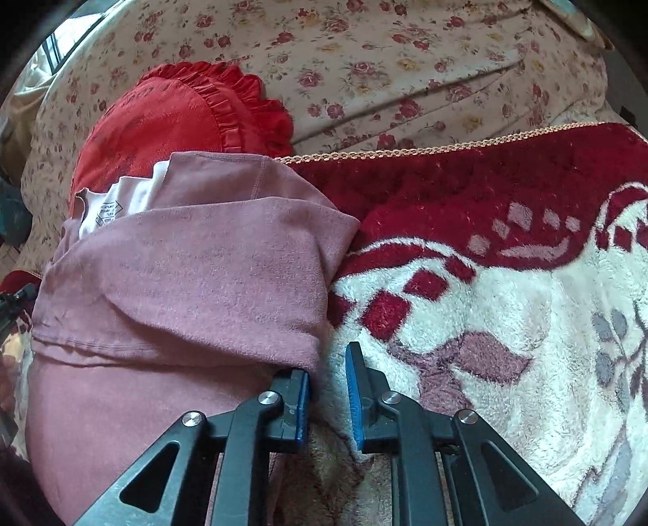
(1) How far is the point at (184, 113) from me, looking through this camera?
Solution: 0.169 meters or so.
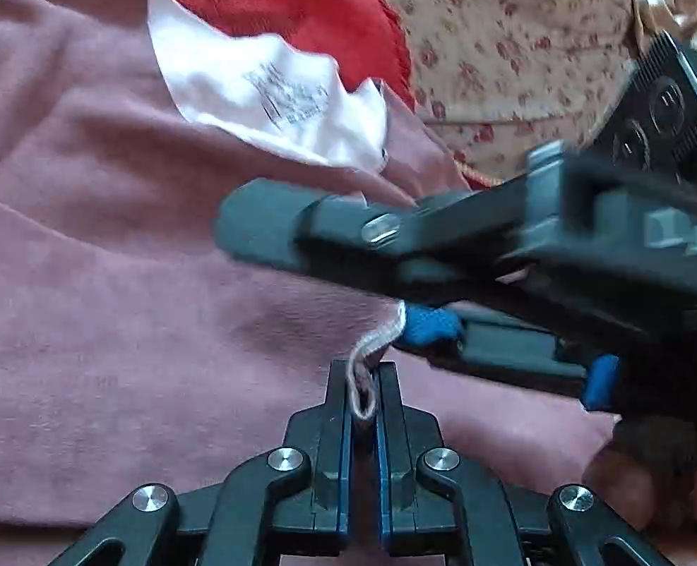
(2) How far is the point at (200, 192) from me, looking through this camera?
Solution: 0.169 meters or so.
